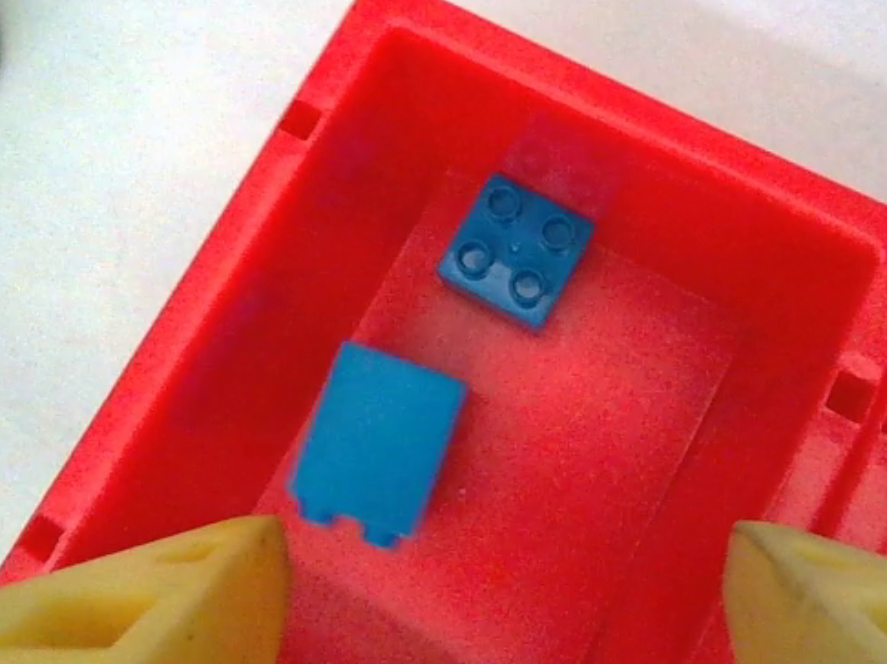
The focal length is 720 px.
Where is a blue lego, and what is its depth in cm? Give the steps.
Location: (515, 250)
Edges: (463, 222), (568, 278)
Size in pixels = √((568 − 463)² + (278 − 222)²) = 119 px
Actual size ≈ 3.1 cm
Depth = focal length × actual size ÷ size in pixels = 720 × 3.1 ÷ 119 = 18.8 cm
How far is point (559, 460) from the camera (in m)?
0.196
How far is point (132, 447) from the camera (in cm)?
12.9
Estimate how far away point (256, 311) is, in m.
0.147
